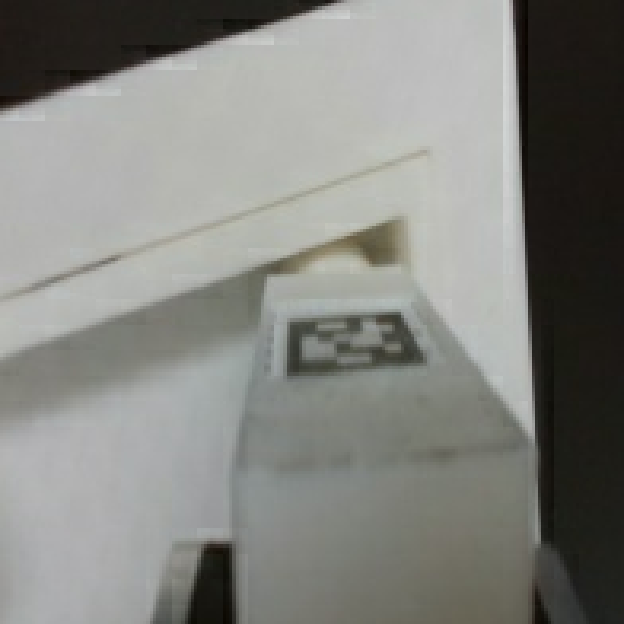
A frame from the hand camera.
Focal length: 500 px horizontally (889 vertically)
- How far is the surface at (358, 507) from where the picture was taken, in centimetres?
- 5.7 centimeters
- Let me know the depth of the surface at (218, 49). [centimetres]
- 10.7 centimeters
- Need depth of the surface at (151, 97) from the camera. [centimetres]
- 10.7 centimeters
